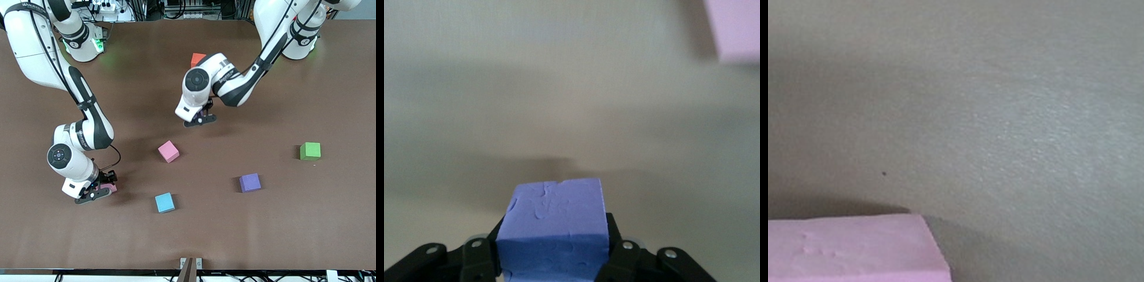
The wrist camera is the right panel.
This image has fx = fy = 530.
> What's the range from the camera to the surface at (790, 248)? Roughly is fine. Reply in plain English.
The distance from the camera to the surface at (790, 248) is 131 mm.
> Quick one: depth of the surface at (1093, 190)? Roughly is fine. Reply in plain English.
The depth of the surface at (1093, 190) is 186 mm.
> Say the depth of the surface at (1048, 123). Roughly is fine. Reply in plain English.
The surface at (1048, 123) lies at roughly 182 mm from the camera.
> What depth would a depth sensor at the camera report for the surface at (1128, 35)? Roughly is fine. Reply in plain English.
The camera is separated from the surface at (1128, 35) by 184 mm.
> Is it more than 140 mm from the camera to the surface at (896, 26)?
Yes.
> What depth would a depth sensor at the camera report for the surface at (773, 17)? Roughly is fine. Reply in plain English.
In this image, the depth of the surface at (773, 17) is roughly 165 mm.
> Please determine how far apart the surface at (773, 17) and the surface at (1048, 123) are. Roughly is fine. Reply in plain English.
A string stretched from the surface at (773, 17) to the surface at (1048, 123) would measure 96 mm.
> Please report the distance between the lens and the surface at (1024, 62). Roughly is fine. Reply in plain English.
The estimated depth of the surface at (1024, 62) from the camera is 179 mm.
